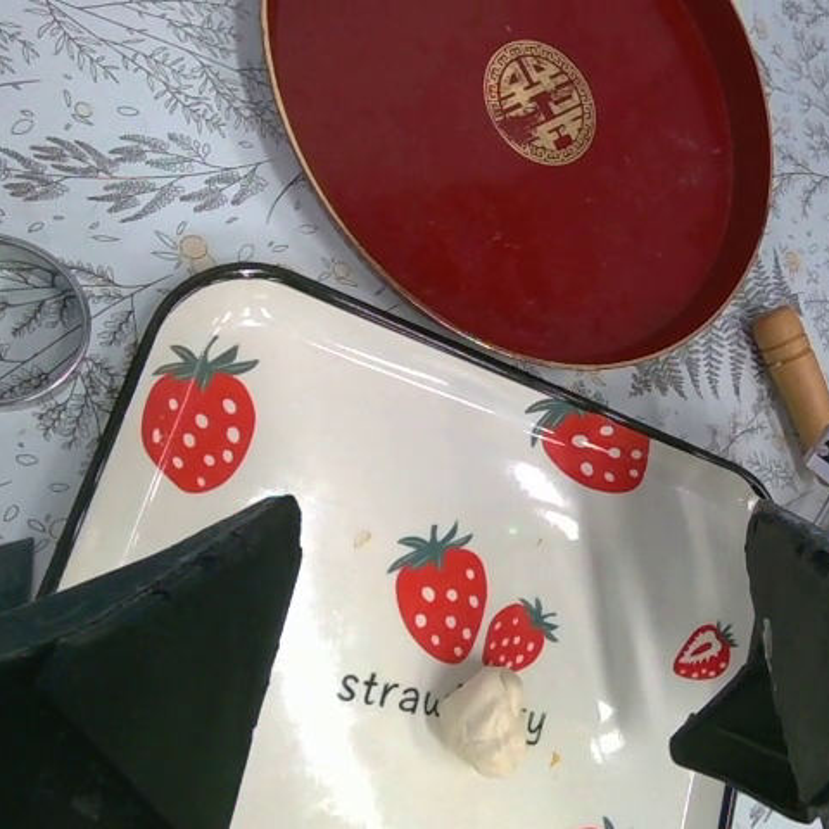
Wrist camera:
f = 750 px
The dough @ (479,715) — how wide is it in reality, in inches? 1.5 inches.
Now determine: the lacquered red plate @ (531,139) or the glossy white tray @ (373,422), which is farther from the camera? The lacquered red plate.
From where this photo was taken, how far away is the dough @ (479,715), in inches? 12.8 inches.
